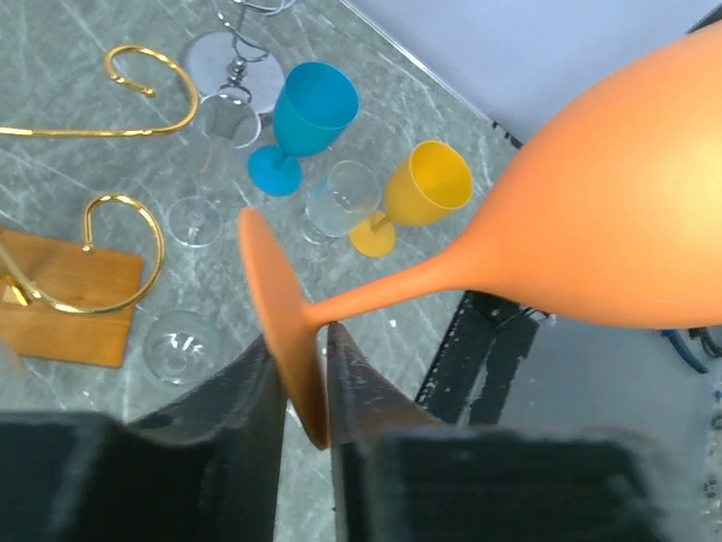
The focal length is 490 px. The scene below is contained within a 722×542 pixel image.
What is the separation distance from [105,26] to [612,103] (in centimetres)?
67.6

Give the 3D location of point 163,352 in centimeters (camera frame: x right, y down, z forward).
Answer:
(-21.4, 8.8, 51.0)

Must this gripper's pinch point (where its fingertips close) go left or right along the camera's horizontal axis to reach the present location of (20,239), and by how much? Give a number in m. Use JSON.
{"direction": "left", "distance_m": 0.325}

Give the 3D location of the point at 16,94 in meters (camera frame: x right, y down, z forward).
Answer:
(-0.393, -0.201, 0.525)

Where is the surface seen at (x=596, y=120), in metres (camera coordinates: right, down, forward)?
(0.057, -0.037, 0.122)

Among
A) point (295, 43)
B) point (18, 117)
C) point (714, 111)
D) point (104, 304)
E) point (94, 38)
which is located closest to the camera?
point (714, 111)

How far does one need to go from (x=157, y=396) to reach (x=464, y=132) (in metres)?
0.624

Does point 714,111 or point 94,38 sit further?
point 94,38

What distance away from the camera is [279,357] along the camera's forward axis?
0.356 feet

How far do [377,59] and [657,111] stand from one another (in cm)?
74.9

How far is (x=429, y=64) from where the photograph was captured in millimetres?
890

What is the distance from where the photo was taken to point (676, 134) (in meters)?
0.111

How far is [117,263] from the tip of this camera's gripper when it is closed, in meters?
0.427

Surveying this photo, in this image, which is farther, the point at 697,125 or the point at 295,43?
the point at 295,43

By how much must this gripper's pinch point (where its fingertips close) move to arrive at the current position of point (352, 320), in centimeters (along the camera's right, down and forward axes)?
(0.4, 4.4, 47.6)

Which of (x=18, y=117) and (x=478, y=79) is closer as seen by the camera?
(x=18, y=117)

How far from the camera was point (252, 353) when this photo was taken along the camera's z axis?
0.110 m

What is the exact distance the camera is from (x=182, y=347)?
0.520m

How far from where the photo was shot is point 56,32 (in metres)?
0.570

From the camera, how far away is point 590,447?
3.4cm

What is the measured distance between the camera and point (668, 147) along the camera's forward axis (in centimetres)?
11.1

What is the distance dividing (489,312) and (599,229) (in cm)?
62.2

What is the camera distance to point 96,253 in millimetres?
492

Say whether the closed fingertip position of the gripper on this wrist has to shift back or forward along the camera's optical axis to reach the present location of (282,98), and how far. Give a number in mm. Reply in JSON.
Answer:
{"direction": "forward", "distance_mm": 344}

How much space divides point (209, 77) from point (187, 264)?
25.5 cm

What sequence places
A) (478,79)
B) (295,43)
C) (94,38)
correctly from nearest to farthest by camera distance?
1. (94,38)
2. (295,43)
3. (478,79)

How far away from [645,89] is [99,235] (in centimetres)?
53.6
